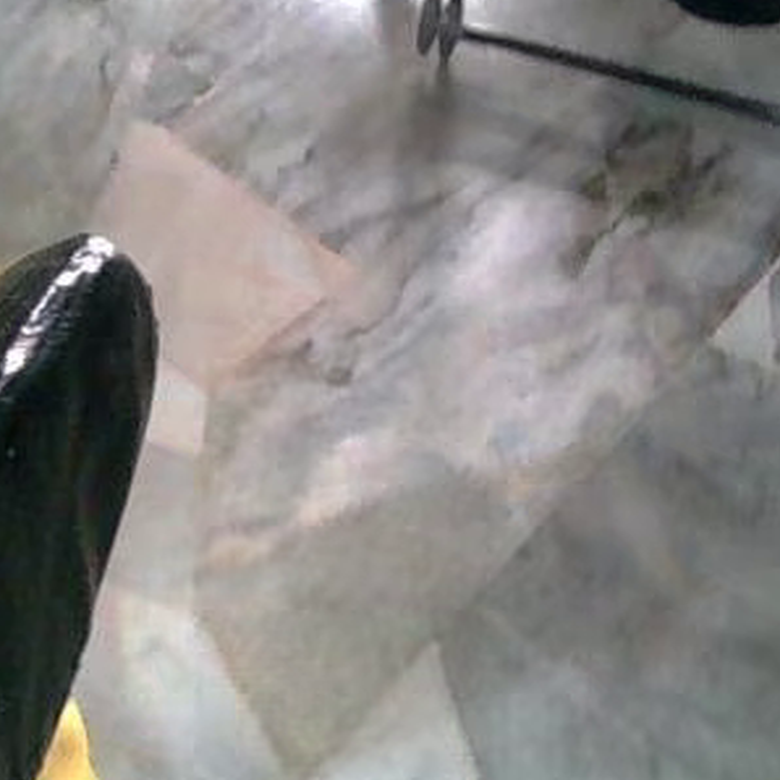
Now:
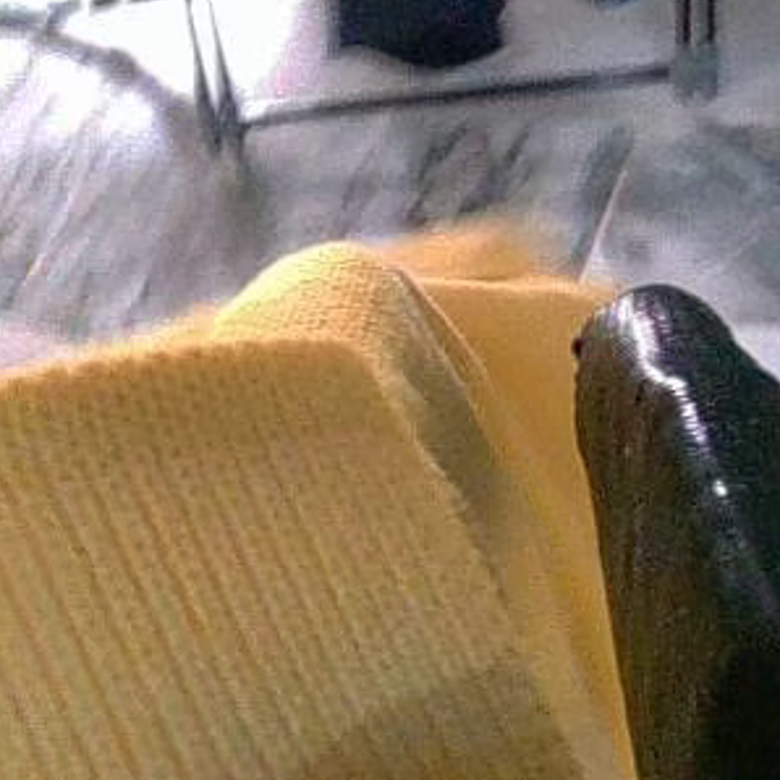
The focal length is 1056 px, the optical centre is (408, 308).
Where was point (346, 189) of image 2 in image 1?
[534, 135]
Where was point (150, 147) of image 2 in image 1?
[358, 24]
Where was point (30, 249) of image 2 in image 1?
[213, 72]
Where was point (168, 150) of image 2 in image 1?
[375, 33]
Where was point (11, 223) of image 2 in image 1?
[203, 41]
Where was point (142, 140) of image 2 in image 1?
[353, 14]
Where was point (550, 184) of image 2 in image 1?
[737, 207]
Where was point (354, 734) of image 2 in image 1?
out of view
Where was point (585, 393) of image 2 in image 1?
on the gripper
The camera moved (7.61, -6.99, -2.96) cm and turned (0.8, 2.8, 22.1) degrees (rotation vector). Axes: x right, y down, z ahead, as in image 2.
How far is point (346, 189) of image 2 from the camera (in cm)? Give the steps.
Same point in image 1: (534, 135)
Lens distortion: small
Without the rotation = (534, 135) rotated by (-0.8, -2.8, -22.1) degrees = (412, 126)
Parallax in x = 412 - 346 = 66 px
Pixels from centre = 412 - 408 = 4 px
Depth = (focal length · move right - pixels from centre · move ahead) / parallax = (1056 · 7.61 - 4 · (-2.96)) / 66 = (8036.16 - (-11.84)) / 66 = 8048 / 66 = 121.9 cm
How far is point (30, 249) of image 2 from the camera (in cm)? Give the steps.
Same point in image 1: (213, 72)
Lens distortion: small
Without the rotation = (213, 72) rotated by (-0.8, -2.8, -22.1) degrees = (88, 186)
Parallax in y = 186 - 249 = -63 px
Pixels from centre = 186 - 308 = -122 px
Depth = (focal length · move down - pixels from centre · move ahead) / parallax = (1056 · (-6.99) - (-122) · (-2.96)) / (-63) = (-7381.44 - 361.12) / (-63) = -7742.56 / (-63) = 122.9 cm
